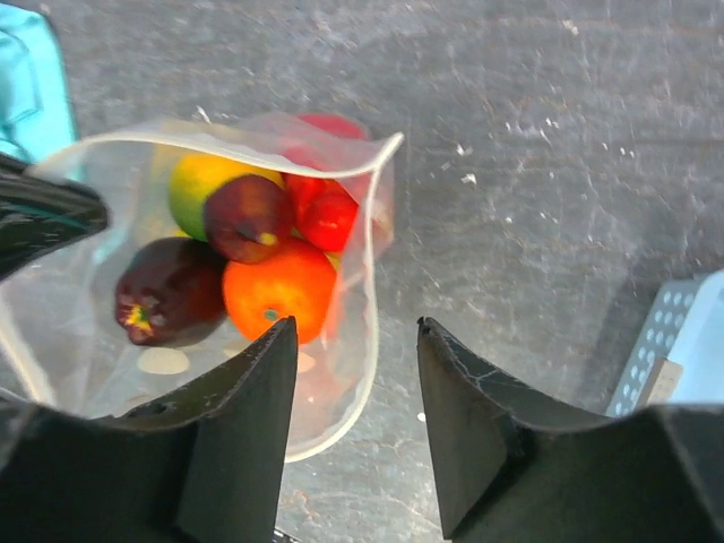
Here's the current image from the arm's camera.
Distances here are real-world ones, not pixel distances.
line length the spot at (x=556, y=289) to the spot at (x=385, y=28): 26 centimeters
the spot at (x=591, y=242) z distance from camera: 35 centimeters
farther target (the spot at (x=556, y=289), the spot at (x=316, y=187)): the spot at (x=556, y=289)
